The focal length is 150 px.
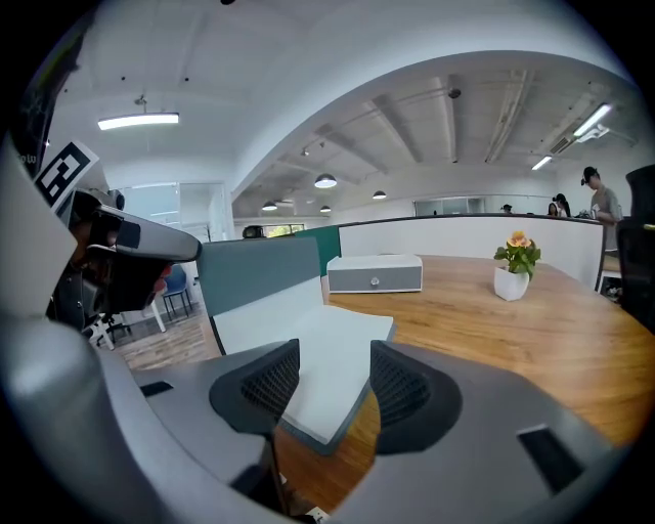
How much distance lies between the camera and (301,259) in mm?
230

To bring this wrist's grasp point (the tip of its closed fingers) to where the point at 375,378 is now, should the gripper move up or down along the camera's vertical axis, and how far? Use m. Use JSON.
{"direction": "down", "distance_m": 0.021}

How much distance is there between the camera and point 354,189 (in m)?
5.62

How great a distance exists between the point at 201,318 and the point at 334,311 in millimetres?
2837

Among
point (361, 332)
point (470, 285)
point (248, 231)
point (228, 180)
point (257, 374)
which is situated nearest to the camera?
point (257, 374)

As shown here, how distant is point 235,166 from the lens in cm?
254.3

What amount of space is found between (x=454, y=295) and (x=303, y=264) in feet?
1.19

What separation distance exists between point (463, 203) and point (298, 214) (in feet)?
18.76

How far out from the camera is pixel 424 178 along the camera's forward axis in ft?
14.28

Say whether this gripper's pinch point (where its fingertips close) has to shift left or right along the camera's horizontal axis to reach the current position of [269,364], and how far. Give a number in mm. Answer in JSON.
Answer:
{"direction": "left", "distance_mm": 24}

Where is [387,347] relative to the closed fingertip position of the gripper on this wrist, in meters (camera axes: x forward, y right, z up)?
(-0.027, 0.039, 0.005)

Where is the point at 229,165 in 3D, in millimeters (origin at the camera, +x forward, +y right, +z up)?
(2576, -2125, 2078)

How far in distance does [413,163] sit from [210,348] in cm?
627.9

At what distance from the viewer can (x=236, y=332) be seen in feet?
0.52

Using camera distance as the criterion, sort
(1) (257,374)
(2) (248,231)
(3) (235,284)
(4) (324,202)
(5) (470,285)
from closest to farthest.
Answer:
(1) (257,374), (3) (235,284), (5) (470,285), (2) (248,231), (4) (324,202)

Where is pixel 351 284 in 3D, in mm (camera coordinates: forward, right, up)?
(397, 52, -51)

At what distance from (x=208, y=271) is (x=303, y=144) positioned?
4121 millimetres

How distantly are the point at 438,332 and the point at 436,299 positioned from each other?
0.424 ft

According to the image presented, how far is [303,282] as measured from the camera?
0.808ft

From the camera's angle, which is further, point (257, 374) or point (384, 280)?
point (384, 280)

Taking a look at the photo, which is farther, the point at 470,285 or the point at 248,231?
the point at 248,231

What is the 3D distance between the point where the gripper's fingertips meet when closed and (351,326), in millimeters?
146

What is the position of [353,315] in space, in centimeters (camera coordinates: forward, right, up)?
(27.3, 4.1, -9.3)

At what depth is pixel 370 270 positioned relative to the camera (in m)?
0.38

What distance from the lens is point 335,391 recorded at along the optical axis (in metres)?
0.13

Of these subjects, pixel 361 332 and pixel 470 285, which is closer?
pixel 361 332

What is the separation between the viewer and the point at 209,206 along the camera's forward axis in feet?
11.19
